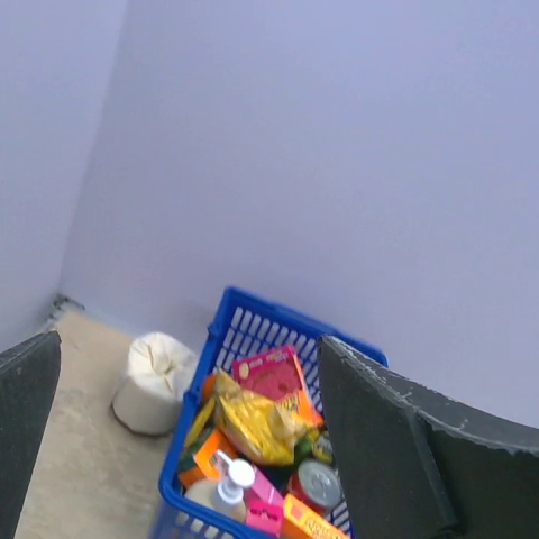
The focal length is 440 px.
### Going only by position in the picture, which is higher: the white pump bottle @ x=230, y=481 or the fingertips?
The fingertips are higher in the picture.

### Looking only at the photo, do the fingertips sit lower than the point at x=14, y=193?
Yes.

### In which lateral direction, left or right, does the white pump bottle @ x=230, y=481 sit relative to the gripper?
Hmm, right.

